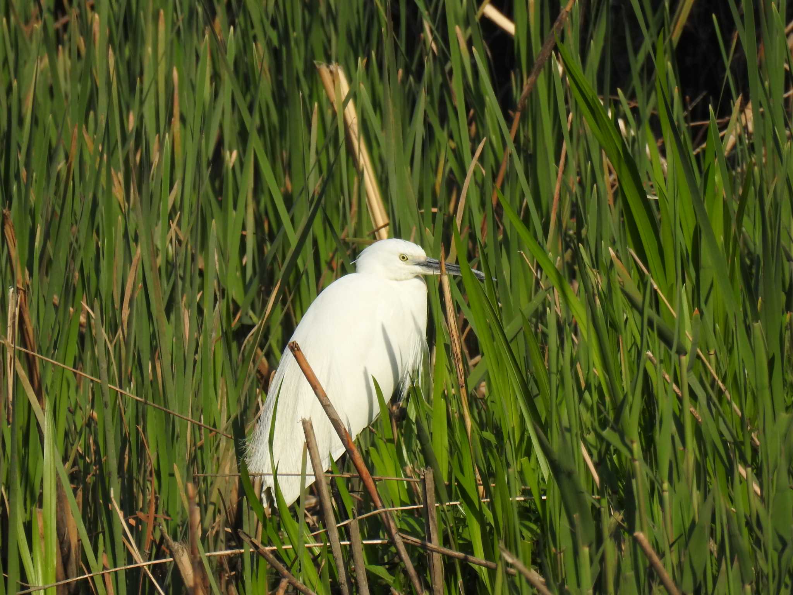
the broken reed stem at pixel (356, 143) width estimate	0.02m
